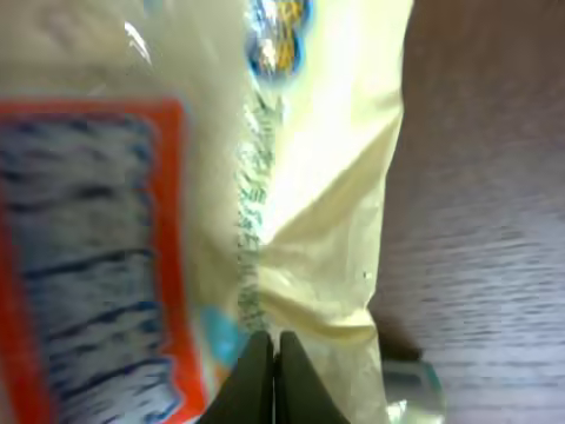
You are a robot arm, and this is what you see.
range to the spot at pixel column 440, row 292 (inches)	5
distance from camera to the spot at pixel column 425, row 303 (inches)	5
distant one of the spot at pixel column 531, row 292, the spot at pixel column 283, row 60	spot at pixel column 531, row 292
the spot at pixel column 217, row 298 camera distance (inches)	5
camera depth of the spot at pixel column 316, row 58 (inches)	4
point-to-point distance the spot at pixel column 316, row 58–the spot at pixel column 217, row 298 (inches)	3
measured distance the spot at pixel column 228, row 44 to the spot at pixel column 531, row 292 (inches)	5
